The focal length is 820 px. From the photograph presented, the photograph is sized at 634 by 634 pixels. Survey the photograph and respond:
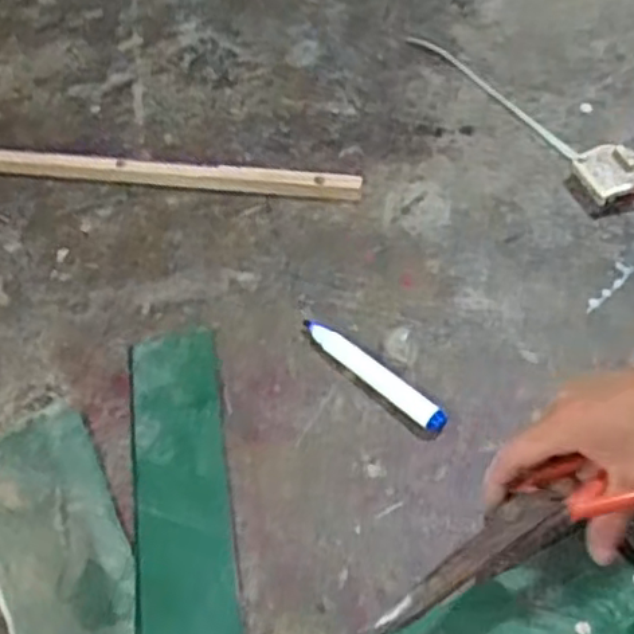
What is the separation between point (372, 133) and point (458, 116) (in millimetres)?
81

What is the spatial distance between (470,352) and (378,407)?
0.277ft

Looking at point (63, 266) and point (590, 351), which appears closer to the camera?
point (590, 351)

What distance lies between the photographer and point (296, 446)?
57.1 centimetres

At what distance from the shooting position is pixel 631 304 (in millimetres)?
621

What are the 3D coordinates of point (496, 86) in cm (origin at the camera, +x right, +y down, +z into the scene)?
(17.0, -21.6, 78.2)

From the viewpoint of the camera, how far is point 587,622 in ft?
1.517

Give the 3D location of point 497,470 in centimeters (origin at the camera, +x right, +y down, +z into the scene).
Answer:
(10.5, 8.9, 46.6)

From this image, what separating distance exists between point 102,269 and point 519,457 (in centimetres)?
38.0

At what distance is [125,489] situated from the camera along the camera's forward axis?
0.561 meters

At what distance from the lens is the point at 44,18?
910mm

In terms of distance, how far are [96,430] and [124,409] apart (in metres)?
0.024

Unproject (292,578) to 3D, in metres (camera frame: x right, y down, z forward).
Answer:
(-0.016, 0.167, 0.518)

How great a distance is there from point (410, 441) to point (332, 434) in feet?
0.181

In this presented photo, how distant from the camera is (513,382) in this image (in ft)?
1.925

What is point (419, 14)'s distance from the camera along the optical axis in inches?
33.64

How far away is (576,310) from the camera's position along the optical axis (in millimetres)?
622

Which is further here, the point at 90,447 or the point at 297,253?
the point at 297,253

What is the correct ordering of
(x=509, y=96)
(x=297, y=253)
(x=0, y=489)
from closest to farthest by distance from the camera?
(x=0, y=489)
(x=297, y=253)
(x=509, y=96)

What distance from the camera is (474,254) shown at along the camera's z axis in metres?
0.659

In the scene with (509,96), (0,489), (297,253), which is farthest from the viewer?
(509,96)

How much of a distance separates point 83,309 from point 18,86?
0.301m
